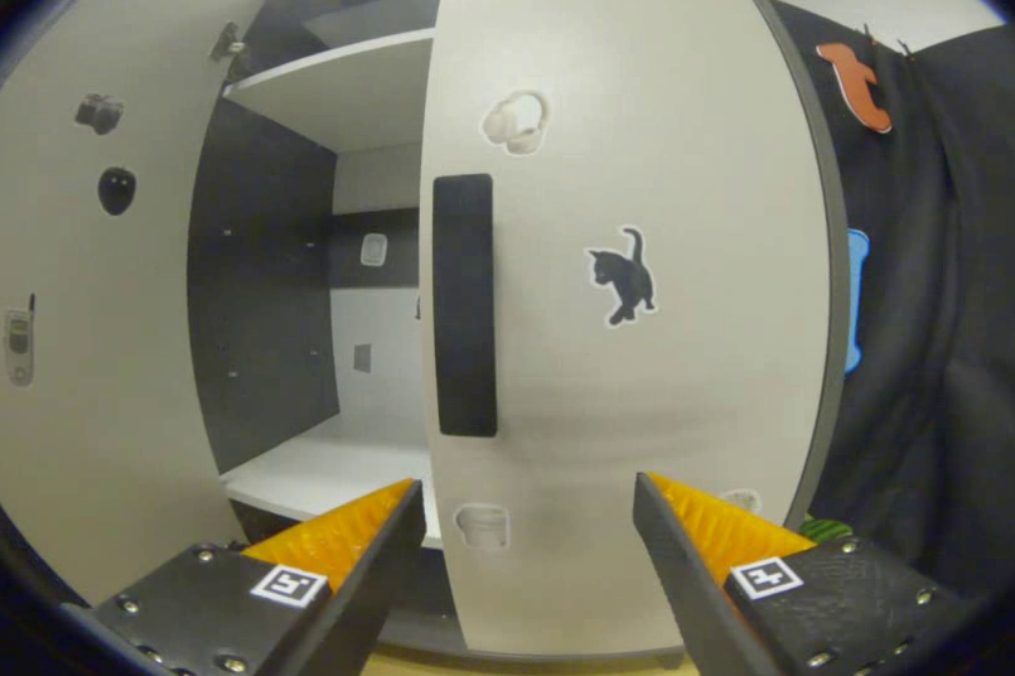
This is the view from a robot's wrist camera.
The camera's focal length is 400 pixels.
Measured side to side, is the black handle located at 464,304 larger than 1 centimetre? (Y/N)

Y.

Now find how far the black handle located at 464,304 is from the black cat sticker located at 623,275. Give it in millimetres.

About 87 millimetres.

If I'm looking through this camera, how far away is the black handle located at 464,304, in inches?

Its depth is about 7 inches.

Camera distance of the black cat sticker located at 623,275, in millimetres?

211 millimetres from the camera.

